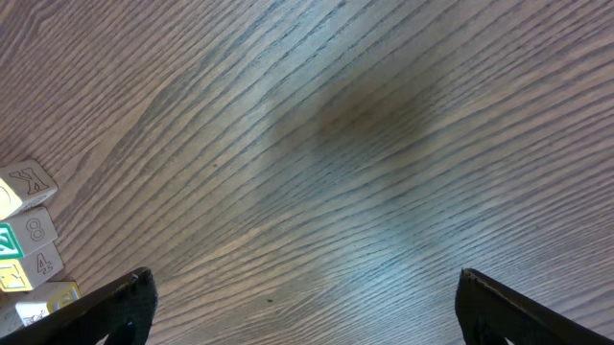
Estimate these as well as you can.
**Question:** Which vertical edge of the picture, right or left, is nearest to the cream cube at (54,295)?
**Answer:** left

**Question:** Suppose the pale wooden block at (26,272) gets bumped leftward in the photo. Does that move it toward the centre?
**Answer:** no

